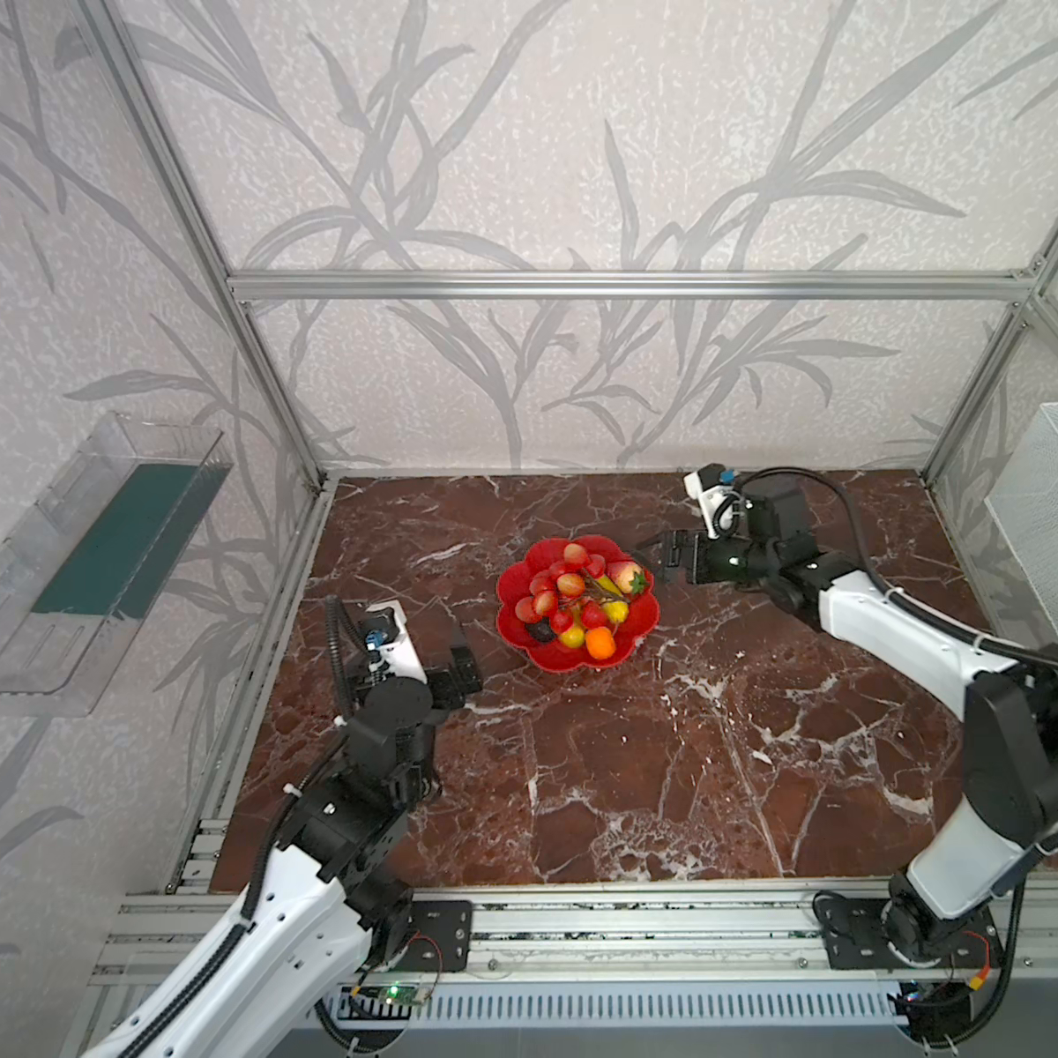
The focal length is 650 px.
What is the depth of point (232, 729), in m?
0.959
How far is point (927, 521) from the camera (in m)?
1.173
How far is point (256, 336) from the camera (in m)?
1.016
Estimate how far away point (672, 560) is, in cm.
77.5
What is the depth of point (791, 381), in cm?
113.2
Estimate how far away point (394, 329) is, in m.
1.040
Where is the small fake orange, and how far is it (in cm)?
(599, 641), 95.7 cm
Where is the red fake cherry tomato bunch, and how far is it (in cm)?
(561, 596), 95.5 cm
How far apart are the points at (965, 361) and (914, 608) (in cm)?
71.8
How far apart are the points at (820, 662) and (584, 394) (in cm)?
59.2
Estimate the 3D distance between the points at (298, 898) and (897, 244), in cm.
106.8
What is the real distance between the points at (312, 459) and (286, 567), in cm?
21.2
